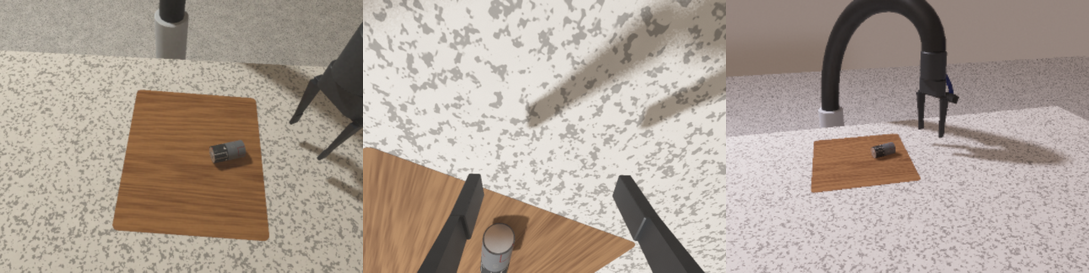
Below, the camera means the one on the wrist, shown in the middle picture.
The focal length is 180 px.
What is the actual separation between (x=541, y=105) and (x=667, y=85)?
0.280 feet

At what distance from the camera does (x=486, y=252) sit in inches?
6.72

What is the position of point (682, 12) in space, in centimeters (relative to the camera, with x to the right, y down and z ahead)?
(7.6, -6.9, 10.5)

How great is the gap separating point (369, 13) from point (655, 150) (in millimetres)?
214

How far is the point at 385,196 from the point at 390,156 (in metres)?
0.055

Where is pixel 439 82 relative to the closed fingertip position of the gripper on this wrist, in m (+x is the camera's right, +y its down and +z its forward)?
(-0.072, -0.064, 0.011)

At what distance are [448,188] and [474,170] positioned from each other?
35mm

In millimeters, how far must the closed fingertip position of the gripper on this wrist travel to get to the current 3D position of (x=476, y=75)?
83

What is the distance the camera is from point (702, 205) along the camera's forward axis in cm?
19.5

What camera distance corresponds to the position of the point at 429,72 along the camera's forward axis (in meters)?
0.111

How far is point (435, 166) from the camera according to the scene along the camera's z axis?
0.150 m

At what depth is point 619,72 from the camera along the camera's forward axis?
0.393 feet

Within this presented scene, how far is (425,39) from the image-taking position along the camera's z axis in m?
0.102

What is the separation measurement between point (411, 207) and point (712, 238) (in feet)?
1.129

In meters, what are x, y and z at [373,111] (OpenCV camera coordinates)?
(-0.124, -0.018, 0.122)

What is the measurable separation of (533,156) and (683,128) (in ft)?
0.386

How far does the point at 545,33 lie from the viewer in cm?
10.5

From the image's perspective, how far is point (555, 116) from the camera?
0.133m

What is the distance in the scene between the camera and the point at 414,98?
119 mm

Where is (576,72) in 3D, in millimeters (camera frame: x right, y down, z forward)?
(20, -42, 118)
